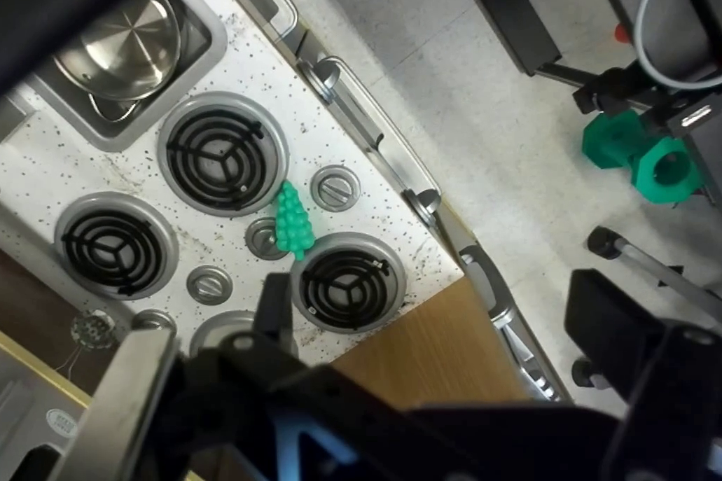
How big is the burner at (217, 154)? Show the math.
Physical span ≈ 13.1 cm
Edge pixels: (158, 154), (286, 154)
Span in pixels = 286 - 158 = 128 px
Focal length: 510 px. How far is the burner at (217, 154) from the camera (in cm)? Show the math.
Distance = focal length * physical span / span in pixels = 510 * 13.1 / 128 = 52.2 cm
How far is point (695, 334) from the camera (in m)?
0.107
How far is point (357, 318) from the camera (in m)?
0.598
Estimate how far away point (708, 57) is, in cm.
36.2
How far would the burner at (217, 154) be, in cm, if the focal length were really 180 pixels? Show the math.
Distance = focal length * physical span / span in pixels = 180 * 13.1 / 128 = 18.4 cm
